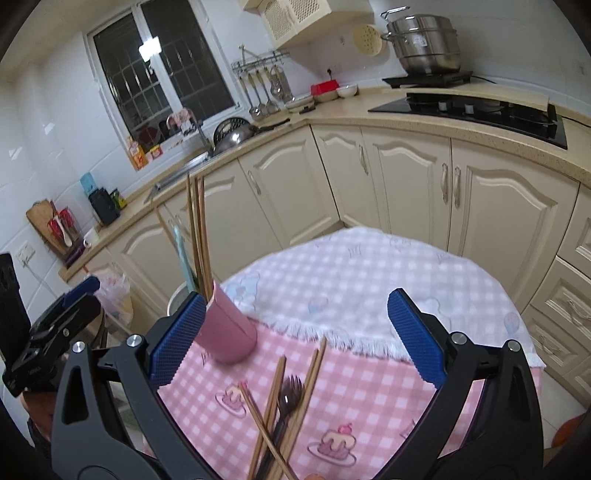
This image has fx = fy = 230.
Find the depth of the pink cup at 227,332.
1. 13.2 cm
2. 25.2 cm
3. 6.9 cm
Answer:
2. 25.2 cm
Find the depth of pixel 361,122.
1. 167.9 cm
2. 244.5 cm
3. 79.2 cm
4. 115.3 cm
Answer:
3. 79.2 cm
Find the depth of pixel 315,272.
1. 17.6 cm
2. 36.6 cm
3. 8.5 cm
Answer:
2. 36.6 cm
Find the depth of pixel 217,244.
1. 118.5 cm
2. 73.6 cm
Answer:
1. 118.5 cm
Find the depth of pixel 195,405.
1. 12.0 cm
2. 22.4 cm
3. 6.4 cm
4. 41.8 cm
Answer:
2. 22.4 cm
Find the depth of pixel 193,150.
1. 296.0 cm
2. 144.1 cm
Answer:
2. 144.1 cm
